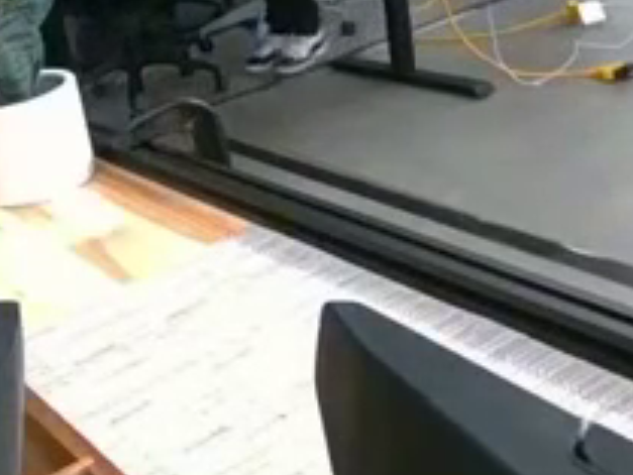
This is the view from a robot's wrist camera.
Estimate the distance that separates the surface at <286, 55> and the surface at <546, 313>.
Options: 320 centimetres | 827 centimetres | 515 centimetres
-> 320 centimetres
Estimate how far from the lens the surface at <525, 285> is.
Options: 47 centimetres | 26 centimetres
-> 47 centimetres
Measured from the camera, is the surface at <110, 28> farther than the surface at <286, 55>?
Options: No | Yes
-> No
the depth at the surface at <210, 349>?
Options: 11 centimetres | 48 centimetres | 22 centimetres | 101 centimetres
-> 48 centimetres
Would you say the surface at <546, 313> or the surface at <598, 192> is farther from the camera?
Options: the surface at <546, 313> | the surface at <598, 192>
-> the surface at <598, 192>
